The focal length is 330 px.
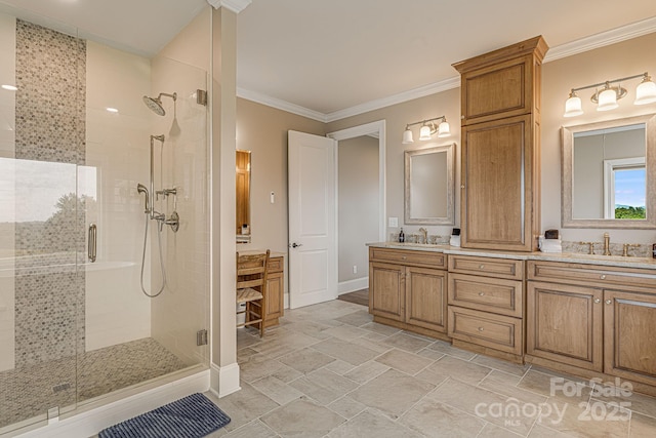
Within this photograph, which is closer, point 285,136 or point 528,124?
point 528,124

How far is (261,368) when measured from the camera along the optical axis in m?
2.79

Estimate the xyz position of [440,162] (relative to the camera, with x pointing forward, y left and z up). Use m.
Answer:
(4.07, -1.36, 0.69)

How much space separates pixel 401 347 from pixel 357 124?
3.13 m

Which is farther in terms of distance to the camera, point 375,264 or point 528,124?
point 375,264

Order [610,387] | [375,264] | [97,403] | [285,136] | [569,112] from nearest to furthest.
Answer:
[97,403] → [610,387] → [569,112] → [375,264] → [285,136]

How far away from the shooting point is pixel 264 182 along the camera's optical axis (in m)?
4.49

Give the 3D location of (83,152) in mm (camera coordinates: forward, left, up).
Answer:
(2639, 1926, 525)

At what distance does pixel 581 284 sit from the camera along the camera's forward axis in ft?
8.40

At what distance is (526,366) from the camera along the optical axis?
2.80 meters

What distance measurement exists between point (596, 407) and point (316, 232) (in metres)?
3.52

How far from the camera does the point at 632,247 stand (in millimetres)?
2770

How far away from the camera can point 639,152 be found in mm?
2783

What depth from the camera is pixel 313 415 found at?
214cm

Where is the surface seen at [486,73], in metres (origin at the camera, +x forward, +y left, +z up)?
(3.25, -1.53, 1.41)

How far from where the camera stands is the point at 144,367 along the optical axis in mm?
2496

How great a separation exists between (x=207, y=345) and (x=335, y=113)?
150 inches

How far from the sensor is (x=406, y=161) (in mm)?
4344

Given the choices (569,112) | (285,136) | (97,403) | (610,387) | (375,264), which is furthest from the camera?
(285,136)

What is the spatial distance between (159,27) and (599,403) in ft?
14.3

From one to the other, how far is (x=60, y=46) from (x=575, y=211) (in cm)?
472

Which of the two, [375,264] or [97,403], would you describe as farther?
[375,264]

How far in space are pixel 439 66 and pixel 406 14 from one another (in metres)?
1.05
